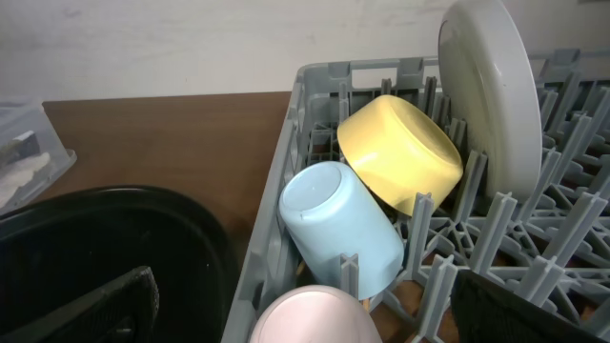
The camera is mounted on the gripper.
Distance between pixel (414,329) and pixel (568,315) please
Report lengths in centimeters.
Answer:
Around 10.6 cm, point to point.
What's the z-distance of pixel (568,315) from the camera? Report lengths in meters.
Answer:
Roughly 0.215 m from the viewpoint.
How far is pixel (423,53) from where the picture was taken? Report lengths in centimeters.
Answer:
Maybe 54.6 cm.
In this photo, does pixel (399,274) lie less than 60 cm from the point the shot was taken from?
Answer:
yes
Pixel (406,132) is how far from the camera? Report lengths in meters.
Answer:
Approximately 0.239 m.
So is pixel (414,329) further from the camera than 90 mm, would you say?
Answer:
yes
